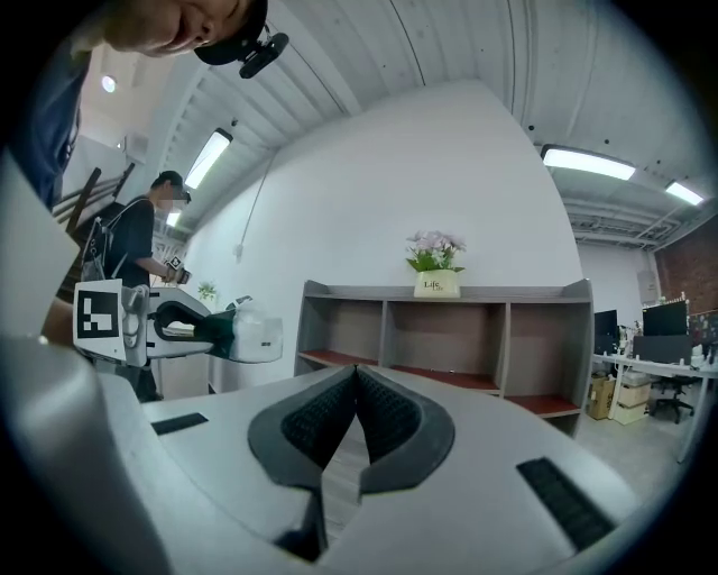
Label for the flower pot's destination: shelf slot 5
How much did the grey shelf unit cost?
The photo can't tell us what the shelf unit cost.

Estimate depth: the pack @ (252, 334). Report lengths in m.
0.187

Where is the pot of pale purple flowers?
It is on top of the grey shelf unit against the white wall.

Depth estimate for the shelf @ (449, 336), please. Report lengths in m.
0.449

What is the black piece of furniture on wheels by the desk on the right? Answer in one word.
Chair

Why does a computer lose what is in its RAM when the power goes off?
Ordinary RAM is volatile, so it needs constant power to hold its data.

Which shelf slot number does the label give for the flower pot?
Shelf slot 5

